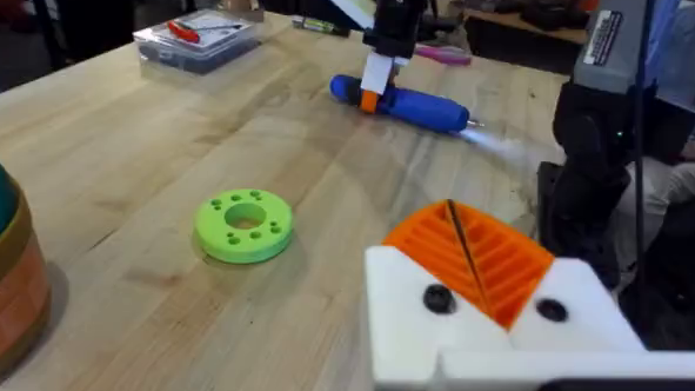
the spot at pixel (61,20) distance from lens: 89.1in.
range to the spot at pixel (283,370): 11.8in.
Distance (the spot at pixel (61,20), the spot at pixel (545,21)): 93.3in.
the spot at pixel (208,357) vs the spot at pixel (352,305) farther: The spot at pixel (352,305).
